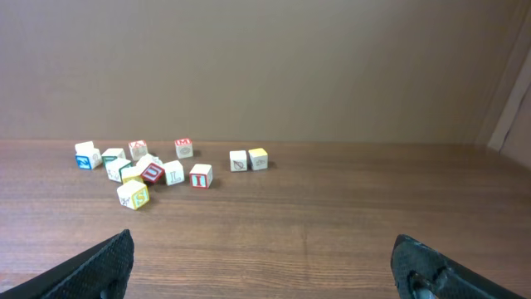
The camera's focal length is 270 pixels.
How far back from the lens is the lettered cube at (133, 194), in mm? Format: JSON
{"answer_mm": 393}
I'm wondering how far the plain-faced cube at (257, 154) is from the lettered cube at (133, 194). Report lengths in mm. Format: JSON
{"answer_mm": 221}
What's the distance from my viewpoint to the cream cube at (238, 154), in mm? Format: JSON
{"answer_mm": 506}
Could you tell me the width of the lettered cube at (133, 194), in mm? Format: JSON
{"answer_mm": 46}
